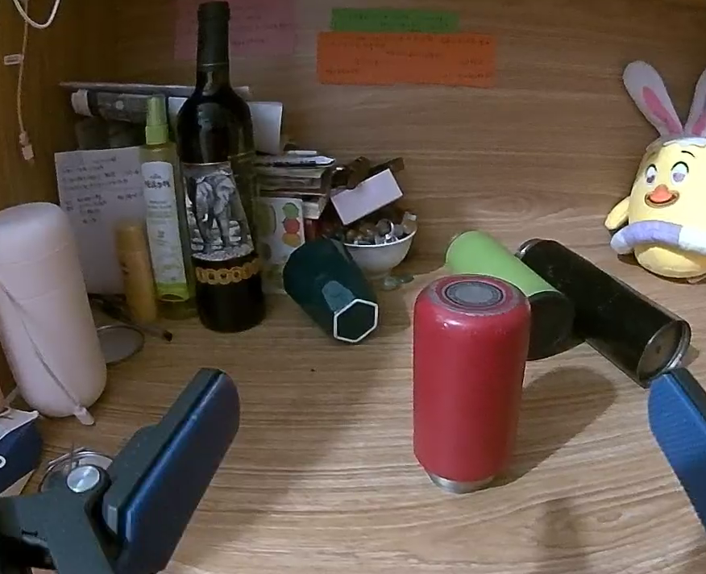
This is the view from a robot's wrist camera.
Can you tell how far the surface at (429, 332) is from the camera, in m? 0.237
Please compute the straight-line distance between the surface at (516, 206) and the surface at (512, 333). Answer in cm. 42.5
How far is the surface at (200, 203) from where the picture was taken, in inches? 16.0
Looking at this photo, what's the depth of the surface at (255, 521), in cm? 26.9
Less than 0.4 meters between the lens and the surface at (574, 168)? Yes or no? no
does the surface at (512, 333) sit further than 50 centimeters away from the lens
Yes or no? no
